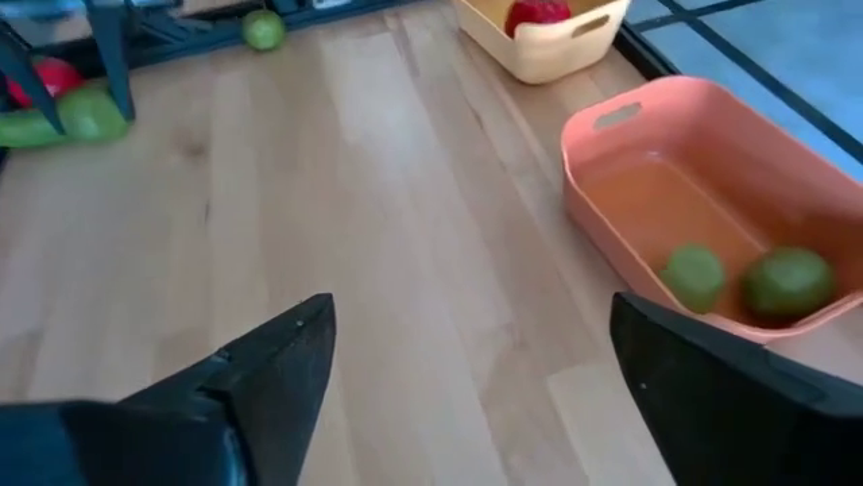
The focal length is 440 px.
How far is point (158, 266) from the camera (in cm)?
39.1
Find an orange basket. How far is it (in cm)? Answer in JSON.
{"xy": [688, 170], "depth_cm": 38.6}
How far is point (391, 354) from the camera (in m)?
0.326
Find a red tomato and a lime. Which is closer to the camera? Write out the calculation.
Red tomato: at (61, 78), depth ≈ 49.9 cm
Lime: at (789, 281), depth ≈ 28.2 cm
Depths: 28.2 < 49.9
Closer to the camera: lime
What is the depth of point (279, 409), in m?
0.075
